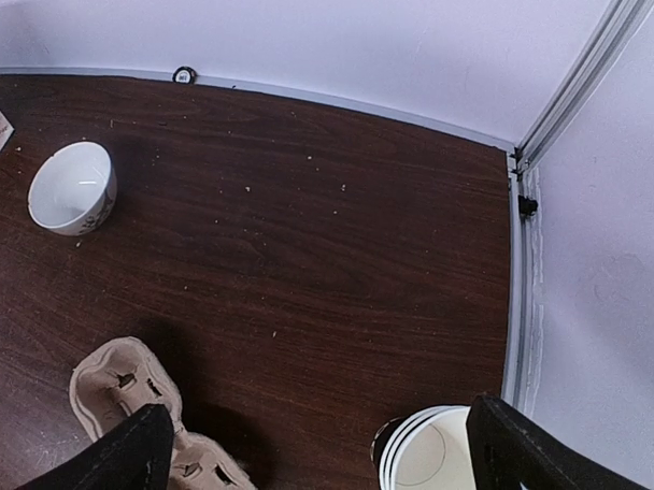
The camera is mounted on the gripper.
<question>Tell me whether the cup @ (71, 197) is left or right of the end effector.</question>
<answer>With the gripper as reference, the cup @ (71, 197) sits to the left.</answer>
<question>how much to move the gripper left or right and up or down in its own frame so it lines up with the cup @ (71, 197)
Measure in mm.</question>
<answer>To line the gripper up with the cup @ (71, 197) in its own frame, it should move 312 millimeters to the left and 32 millimeters down.</answer>
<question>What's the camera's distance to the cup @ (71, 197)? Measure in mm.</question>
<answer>Looking through the camera, the cup @ (71, 197) is about 391 millimeters away.</answer>
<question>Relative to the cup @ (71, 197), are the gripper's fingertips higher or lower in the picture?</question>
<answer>The gripper's fingertips are lower in the picture.</answer>
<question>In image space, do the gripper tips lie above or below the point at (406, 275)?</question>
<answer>The gripper tips appear below the point at (406, 275) in the camera image.</answer>
